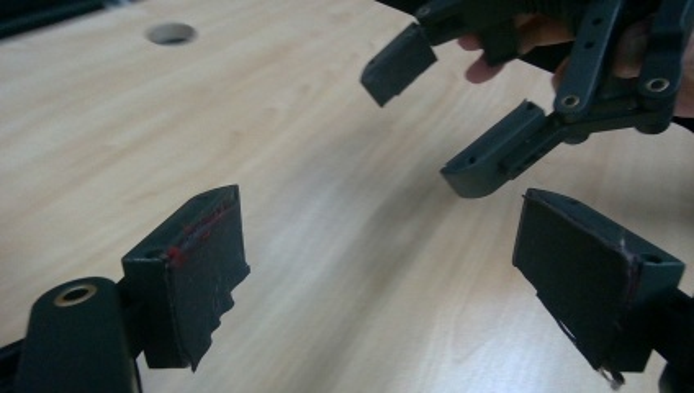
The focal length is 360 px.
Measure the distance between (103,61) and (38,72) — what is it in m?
0.052

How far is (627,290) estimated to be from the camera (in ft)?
0.212

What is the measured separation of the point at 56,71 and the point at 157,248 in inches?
14.18

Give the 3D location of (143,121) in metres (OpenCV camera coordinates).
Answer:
(-0.166, -0.061, 0.289)

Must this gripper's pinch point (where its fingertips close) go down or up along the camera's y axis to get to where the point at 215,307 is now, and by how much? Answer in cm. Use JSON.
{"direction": "down", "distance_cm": 1.9}

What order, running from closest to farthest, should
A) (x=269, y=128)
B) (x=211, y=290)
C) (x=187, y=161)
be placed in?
(x=211, y=290) → (x=187, y=161) → (x=269, y=128)

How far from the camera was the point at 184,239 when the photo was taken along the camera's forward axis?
7.1cm

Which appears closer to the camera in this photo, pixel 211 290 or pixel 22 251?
pixel 211 290

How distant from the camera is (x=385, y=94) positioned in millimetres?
188

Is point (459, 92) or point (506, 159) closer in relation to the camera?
point (506, 159)

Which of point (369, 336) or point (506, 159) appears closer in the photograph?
point (506, 159)

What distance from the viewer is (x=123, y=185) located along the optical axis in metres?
0.247

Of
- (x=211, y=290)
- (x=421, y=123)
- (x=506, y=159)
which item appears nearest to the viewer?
(x=211, y=290)

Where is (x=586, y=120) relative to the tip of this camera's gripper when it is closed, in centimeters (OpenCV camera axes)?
(7.2, -3.3, 0.9)

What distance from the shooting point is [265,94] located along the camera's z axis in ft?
1.082

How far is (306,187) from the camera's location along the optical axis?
0.865 feet

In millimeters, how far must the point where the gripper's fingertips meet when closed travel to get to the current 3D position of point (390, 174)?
173

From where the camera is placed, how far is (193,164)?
26.7 cm

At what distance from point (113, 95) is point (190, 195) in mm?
140

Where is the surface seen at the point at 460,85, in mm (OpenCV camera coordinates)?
(123, -117, 377)

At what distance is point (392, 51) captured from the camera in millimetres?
181

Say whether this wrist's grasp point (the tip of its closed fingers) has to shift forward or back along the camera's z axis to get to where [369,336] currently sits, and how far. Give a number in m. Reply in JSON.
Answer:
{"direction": "forward", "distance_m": 0.086}

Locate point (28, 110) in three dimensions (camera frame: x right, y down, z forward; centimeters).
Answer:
(-25.5, -6.9, 28.3)

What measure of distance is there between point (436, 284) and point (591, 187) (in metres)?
0.180

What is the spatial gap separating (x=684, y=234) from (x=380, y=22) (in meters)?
0.379

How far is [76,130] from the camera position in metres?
0.276

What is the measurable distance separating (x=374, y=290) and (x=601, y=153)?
269 mm
